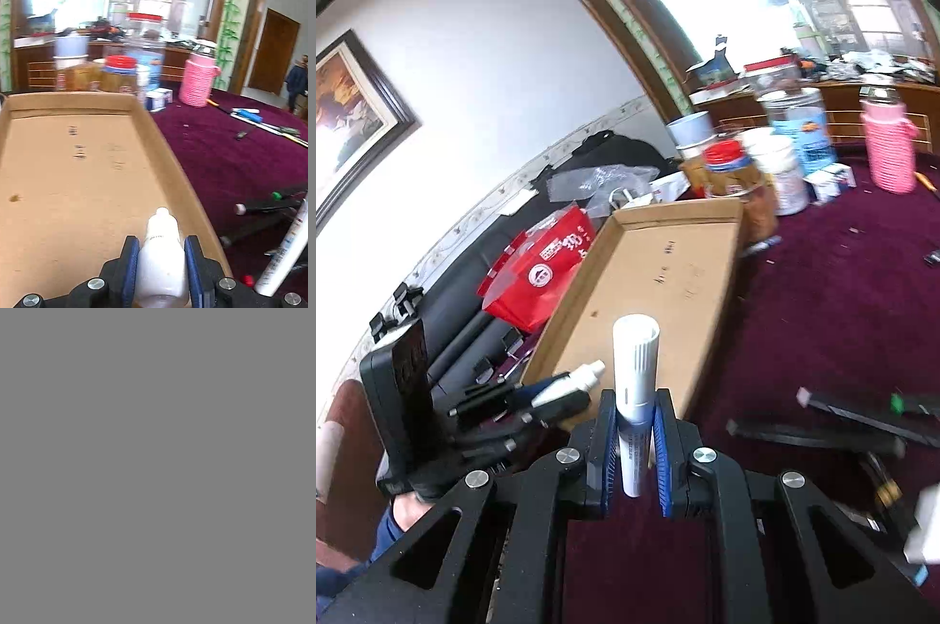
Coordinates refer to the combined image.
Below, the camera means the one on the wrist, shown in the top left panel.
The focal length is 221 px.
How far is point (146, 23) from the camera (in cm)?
39.6
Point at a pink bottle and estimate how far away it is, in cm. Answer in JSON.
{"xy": [198, 83], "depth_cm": 51.9}
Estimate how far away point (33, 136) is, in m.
0.25
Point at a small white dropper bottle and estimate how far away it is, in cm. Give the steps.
Position in the image: (161, 264)
Edge pixels: (137, 261), (185, 258)
Size in pixels = √((185 − 137)² + (261 − 258)²) = 48 px
Actual size ≈ 2.3 cm
Depth = focal length × actual size ÷ size in pixels = 221 × 2.3 ÷ 48 = 10.6 cm
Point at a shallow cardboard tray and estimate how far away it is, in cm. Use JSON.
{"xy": [58, 200], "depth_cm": 20.3}
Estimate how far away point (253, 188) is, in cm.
32.9
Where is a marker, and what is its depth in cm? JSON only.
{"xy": [303, 214], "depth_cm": 12.1}
